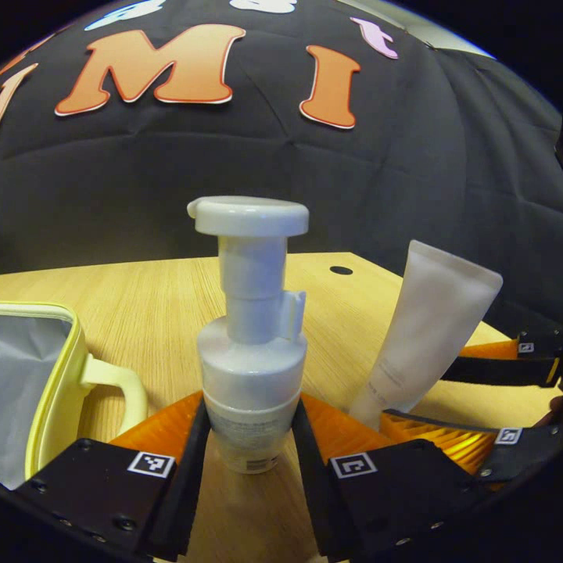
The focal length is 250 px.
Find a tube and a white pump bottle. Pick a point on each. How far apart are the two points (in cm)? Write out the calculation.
Tube: pixel (450, 290), depth ≈ 9.4 cm
White pump bottle: pixel (251, 342), depth ≈ 9.2 cm
Offset across the image ≈ 9.8 cm
Depth offset = 9.4 − 9.2 = 0.2 cm
Straight-line distance = √(offset across the image² + depth offset²) = √(9.8² + 0.2²) = 9.8 cm
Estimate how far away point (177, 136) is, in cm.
41.4
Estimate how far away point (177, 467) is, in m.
0.063
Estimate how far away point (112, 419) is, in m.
0.170
